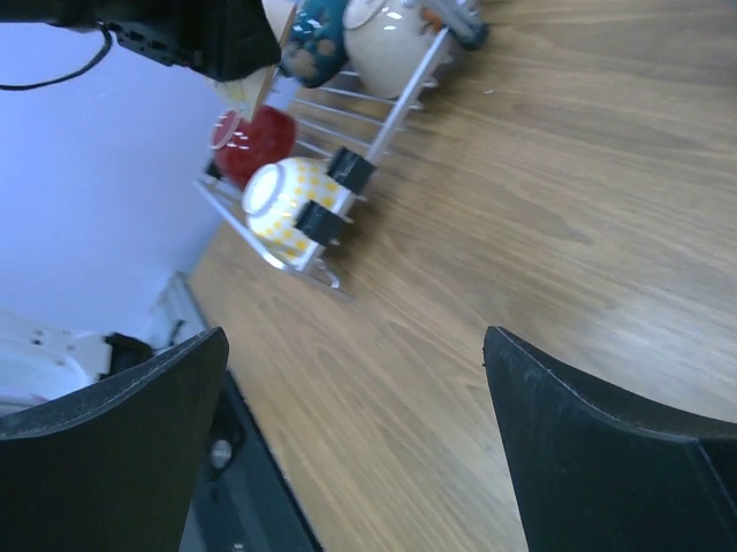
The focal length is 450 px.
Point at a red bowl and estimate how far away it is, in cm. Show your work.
Pixel: (244, 144)
Edges: (216, 164), (285, 113)
Span in pixels = sqrt((285 - 216)^2 + (164 - 113)^2) = 86 px
Real span: about 10.3 cm
Depth = focal length * real span / span in pixels = 450 * 10.3 / 86 = 53.9 cm
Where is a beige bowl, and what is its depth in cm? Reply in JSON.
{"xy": [389, 37], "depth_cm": 38.5}
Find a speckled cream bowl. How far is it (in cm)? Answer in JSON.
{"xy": [280, 189], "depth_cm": 41.9}
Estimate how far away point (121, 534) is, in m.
0.09
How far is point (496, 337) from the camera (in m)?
0.13
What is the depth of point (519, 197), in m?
0.35
